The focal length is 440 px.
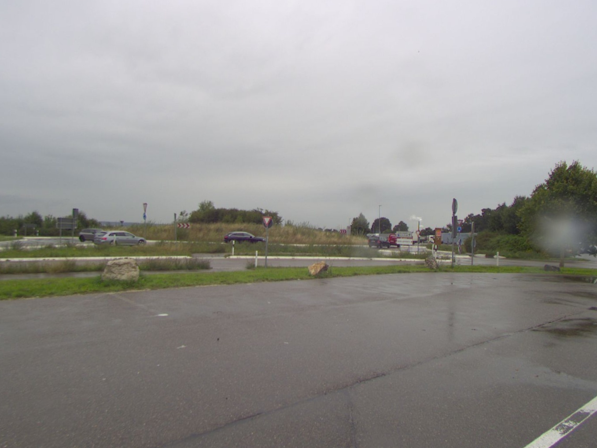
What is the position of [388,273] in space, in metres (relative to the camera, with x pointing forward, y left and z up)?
(14.64, -2.95, -1.59)

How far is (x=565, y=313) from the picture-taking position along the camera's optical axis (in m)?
8.47

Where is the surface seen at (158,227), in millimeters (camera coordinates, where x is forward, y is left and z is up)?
(54055, 17629, -454)

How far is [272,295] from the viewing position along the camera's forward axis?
9.37 meters

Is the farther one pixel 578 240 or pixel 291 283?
pixel 578 240

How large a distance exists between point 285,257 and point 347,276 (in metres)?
20.8

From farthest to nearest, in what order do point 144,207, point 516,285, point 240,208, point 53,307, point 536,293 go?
point 240,208, point 144,207, point 516,285, point 536,293, point 53,307

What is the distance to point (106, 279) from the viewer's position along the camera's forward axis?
9904 mm

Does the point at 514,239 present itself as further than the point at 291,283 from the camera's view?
Yes

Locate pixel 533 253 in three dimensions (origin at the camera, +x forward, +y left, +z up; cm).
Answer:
(4409, -2311, -278)

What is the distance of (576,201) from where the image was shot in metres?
22.5

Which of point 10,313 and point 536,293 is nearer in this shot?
point 10,313

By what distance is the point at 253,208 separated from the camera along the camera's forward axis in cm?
7235

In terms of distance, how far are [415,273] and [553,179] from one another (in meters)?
14.2

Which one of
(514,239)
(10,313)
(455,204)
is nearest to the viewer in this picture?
(10,313)

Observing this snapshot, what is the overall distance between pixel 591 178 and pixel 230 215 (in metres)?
49.6

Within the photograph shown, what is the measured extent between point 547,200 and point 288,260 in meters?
16.8

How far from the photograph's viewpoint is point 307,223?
69167 millimetres

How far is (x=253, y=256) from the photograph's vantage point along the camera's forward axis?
3375cm

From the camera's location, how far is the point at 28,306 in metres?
7.22

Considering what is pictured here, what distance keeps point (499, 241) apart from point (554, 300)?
46525mm

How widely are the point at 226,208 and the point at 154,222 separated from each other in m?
13.5

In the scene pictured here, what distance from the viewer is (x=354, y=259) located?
34.5 metres
